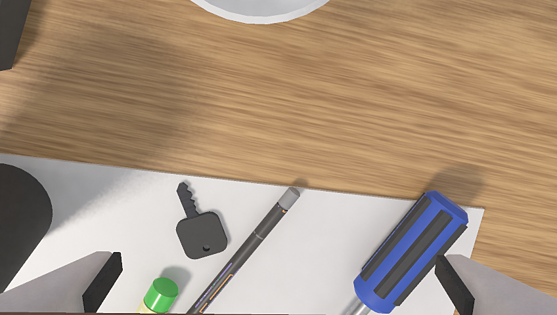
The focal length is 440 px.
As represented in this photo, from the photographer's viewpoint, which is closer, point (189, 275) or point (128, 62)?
point (128, 62)

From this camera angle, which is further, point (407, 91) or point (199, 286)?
point (199, 286)

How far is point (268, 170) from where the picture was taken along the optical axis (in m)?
0.234

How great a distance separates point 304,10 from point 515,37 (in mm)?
114

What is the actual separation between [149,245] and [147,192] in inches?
1.23

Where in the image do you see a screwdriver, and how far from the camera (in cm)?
[409,253], 22.1 cm

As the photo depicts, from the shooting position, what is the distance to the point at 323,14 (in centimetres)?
21.2

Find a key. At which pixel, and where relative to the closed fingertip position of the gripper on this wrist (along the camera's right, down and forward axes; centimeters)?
[199,228], offset (-4.3, 0.9, 11.5)

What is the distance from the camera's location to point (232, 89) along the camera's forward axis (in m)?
0.220

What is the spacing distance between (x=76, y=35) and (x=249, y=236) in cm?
13.3

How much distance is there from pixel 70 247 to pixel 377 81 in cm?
18.8

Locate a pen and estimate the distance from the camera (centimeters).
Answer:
(246, 251), 23.7 centimeters

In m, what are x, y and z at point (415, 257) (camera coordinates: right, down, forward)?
(0.069, 0.051, 0.220)

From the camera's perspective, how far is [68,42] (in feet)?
0.689

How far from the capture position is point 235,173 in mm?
234

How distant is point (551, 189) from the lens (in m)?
0.245

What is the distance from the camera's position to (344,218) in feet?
0.793

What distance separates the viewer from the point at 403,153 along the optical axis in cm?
23.4

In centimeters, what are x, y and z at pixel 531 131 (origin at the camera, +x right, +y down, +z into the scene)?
(13.6, -1.4, 23.4)
